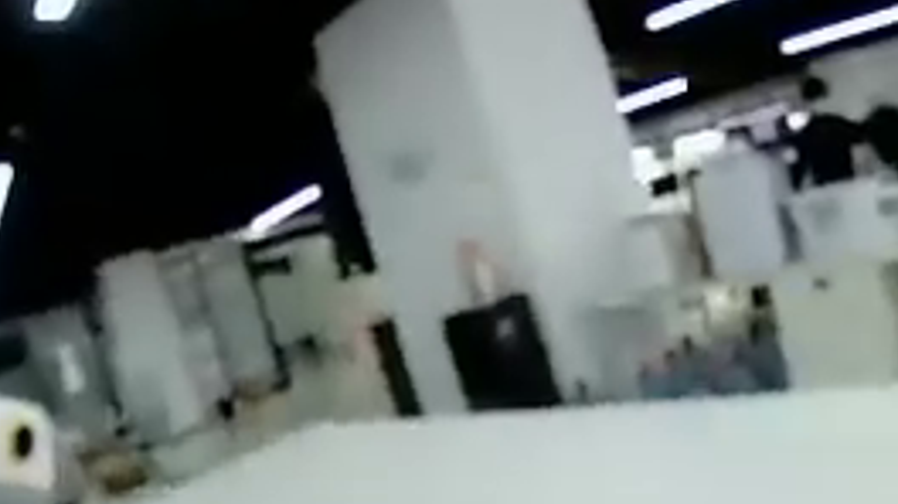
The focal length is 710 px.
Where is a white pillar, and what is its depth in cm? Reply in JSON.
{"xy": [467, 90], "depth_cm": 294.1}
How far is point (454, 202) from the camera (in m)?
3.136
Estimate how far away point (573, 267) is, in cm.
308.5
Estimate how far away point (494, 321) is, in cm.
286.9
